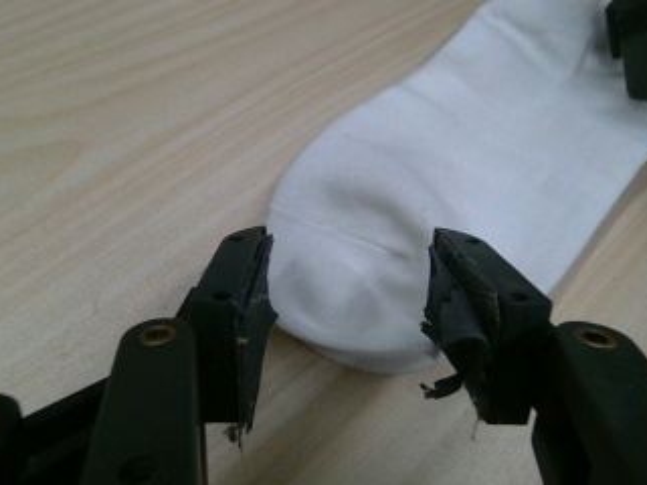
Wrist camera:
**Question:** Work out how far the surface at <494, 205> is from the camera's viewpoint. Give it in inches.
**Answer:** I'd say 5.4 inches.

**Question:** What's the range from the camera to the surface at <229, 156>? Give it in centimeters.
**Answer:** Around 14.2 centimeters.

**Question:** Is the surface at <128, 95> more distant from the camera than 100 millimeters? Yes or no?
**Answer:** yes

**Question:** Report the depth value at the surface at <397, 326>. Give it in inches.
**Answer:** Estimated at 4.0 inches.

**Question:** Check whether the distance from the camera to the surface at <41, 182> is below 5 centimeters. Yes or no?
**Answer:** no

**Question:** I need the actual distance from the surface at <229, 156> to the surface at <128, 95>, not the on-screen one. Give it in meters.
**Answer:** About 0.043 meters.

